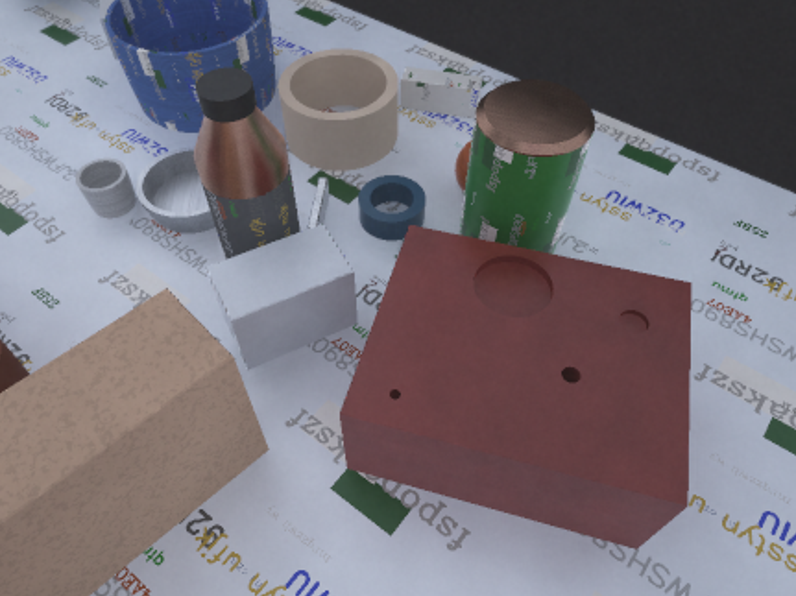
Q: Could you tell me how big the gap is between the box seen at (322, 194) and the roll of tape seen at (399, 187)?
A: 1 inch
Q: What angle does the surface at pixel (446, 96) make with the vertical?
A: 0 degrees
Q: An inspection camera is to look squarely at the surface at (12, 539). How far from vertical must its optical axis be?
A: 90 degrees
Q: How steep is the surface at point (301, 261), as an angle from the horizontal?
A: 0 degrees
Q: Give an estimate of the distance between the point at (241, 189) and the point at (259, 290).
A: 2 inches
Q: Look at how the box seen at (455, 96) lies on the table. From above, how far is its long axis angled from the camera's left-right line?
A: 13 degrees
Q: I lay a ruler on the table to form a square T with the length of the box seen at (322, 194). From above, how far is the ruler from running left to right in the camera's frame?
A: 4 degrees
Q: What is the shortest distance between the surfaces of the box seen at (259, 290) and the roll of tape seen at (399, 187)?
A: 2 inches
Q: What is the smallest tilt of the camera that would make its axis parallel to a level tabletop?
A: 52 degrees
